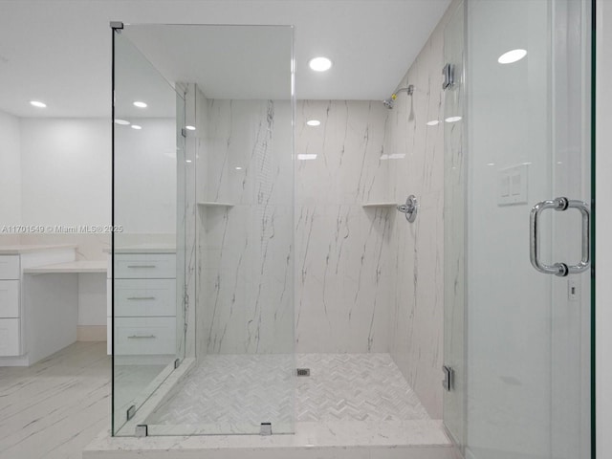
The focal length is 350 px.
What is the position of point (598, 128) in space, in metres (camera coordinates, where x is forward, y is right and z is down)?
(0.80, 0.66, -0.23)

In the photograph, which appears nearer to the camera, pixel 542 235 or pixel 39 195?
pixel 542 235

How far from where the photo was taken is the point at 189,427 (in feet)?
5.40

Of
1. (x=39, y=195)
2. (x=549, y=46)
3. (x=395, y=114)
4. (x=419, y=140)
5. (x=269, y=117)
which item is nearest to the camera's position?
(x=549, y=46)

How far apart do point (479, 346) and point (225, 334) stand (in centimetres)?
107

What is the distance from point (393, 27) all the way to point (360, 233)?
1638mm

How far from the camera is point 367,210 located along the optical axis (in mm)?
3119

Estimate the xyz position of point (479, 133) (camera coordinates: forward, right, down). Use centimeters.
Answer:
(133, 65, -36)

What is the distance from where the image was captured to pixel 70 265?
322 cm

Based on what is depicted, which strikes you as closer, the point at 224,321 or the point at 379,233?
the point at 224,321

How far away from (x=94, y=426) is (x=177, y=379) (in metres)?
0.82

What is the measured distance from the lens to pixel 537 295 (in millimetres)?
975

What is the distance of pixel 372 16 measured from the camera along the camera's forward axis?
6.12 ft

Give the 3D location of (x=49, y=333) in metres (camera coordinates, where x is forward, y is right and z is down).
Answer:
(3.19, -2.31, 0.93)

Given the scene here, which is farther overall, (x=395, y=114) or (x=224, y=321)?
(x=395, y=114)

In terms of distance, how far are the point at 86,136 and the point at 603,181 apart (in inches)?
163

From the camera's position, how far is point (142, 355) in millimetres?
1735

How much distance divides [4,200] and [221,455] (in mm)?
3427

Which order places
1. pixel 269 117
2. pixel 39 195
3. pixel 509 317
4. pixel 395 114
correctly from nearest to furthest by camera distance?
pixel 509 317 < pixel 269 117 < pixel 395 114 < pixel 39 195

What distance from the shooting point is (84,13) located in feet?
6.15

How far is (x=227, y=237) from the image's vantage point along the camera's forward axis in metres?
1.62

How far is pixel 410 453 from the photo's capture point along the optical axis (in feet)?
5.18

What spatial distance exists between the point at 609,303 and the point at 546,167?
1.18ft
